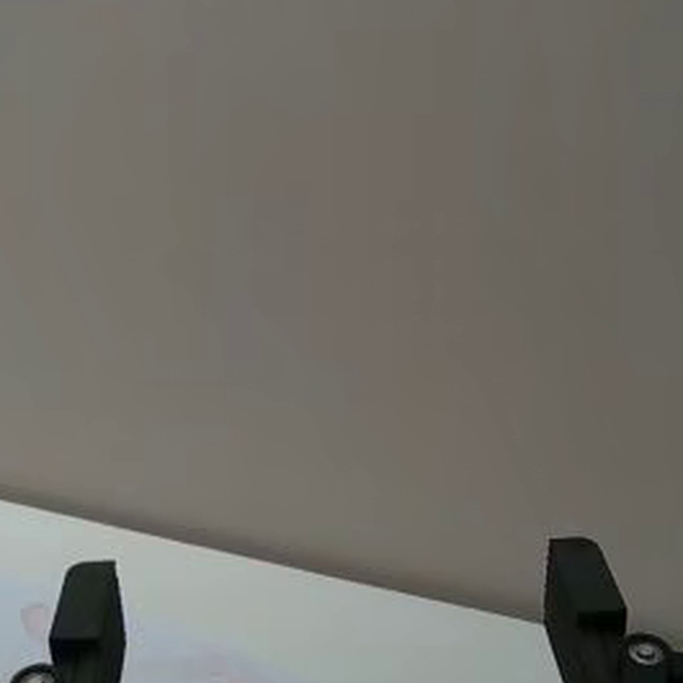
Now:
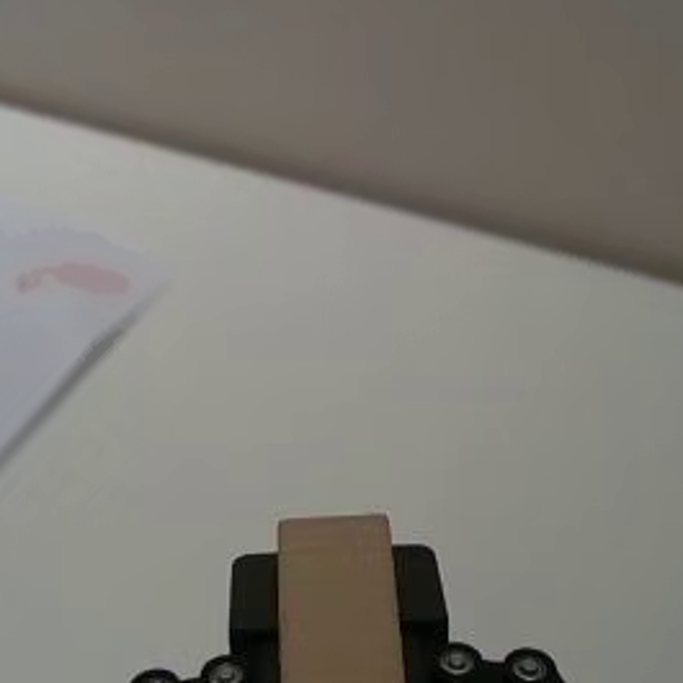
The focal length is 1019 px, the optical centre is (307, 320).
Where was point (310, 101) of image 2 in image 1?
[417, 527]
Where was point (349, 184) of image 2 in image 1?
[454, 591]
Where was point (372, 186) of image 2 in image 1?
[474, 593]
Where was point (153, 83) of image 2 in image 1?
[285, 515]
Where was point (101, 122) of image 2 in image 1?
[241, 546]
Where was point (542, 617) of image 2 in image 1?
out of view
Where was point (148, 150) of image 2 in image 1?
[282, 570]
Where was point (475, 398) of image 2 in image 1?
out of view
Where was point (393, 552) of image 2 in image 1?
on the gripper
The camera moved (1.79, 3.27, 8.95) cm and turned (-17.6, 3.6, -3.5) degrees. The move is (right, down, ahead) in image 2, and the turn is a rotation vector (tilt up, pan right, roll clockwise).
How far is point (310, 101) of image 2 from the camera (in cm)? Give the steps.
In image 1: (417, 527)
Lens distortion: small
With the camera's turn undone = (417, 527) rotated by (17.6, -3.6, 3.5) degrees = (348, 215)
Disparity in y = 215 - 101 = 114 px
Pixels from centre = 215 - 320 = -105 px
Depth = (focal length * move down - pixels from centre * move ahead) / disparity = (1019 * 3.27 - (-105) * 8.95) / 114 = (3332.13 - (-939.75)) / 114 = 4271.88 / 114 = 37.5 cm
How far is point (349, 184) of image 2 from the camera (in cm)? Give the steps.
In image 1: (454, 591)
Lens distortion: small
With the camera's turn undone = (454, 591) rotated by (17.6, -3.6, 3.5) degrees = (378, 277)
Disparity in y = 277 - 184 = 93 px
Pixels from centre = 277 - 320 = -43 px
Depth = (focal length * move down - pixels from centre * move ahead) / disparity = (1019 * 3.27 - (-43) * 8.95) / 93 = (3332.13 - (-384.85)) / 93 = 3716.98 / 93 = 40.0 cm
